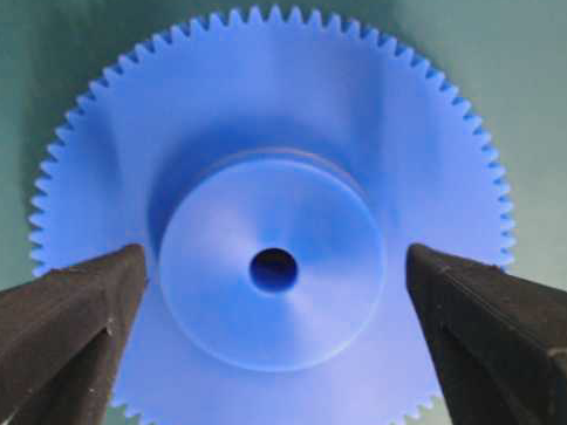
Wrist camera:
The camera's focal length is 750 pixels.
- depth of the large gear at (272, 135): 7.4 in
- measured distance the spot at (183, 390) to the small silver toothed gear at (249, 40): not in frame
